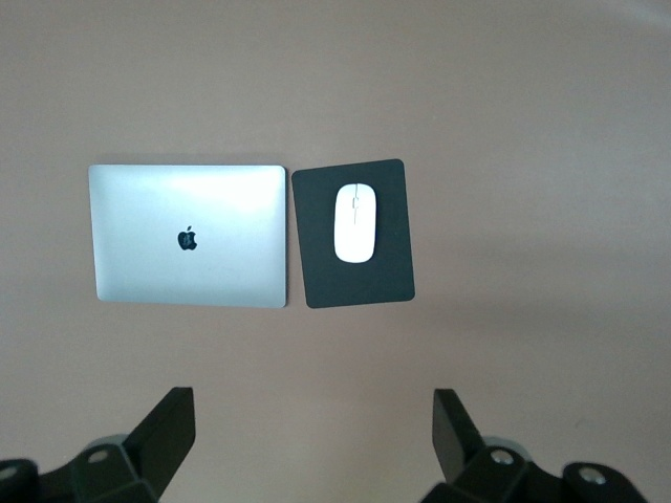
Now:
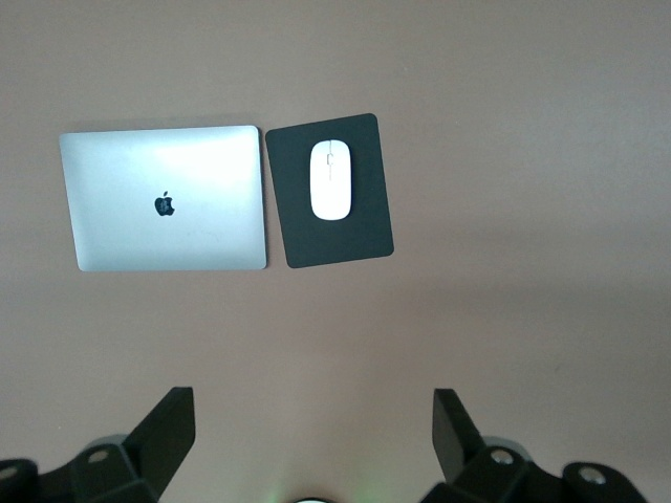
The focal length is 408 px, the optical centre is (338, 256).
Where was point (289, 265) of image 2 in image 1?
[308, 305]
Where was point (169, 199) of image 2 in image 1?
[192, 234]
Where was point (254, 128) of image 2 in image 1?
[281, 168]
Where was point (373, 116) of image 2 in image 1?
[400, 162]
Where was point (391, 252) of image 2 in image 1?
[412, 296]
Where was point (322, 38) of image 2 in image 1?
[353, 84]
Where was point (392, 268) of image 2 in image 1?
[411, 313]
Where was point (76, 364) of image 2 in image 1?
[86, 393]
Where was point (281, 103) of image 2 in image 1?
[309, 145]
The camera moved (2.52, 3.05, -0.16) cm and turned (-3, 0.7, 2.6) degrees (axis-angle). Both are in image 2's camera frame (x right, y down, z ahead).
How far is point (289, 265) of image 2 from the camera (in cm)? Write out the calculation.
In image 1: (308, 305)
Lens distortion: small
Without the rotation = (308, 305) rotated by (3, -0.7, -2.6) degrees = (305, 285)
Parallax in y = 285 - 265 = 20 px
Pixels from centre = 285 - 256 = 29 px
Depth = (focal length * move down - pixels from centre * move ahead) / parallax = (408 * 3.05 - 29 * (-0.16)) / 20 = (1244.4 - (-4.64)) / 20 = 1249.04 / 20 = 62.5 cm
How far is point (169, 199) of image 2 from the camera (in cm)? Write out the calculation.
In image 1: (192, 234)
Lens distortion: small
Without the rotation = (192, 234) rotated by (3, -0.7, -2.6) degrees = (184, 219)
Parallax in y = 219 - 199 = 20 px
Pixels from centre = 219 - 256 = -37 px
Depth = (focal length * move down - pixels from centre * move ahead) / parallax = (408 * 3.05 - (-37) * (-0.16)) / 20 = (1244.4 - 5.92) / 20 = 1238.48 / 20 = 61.9 cm
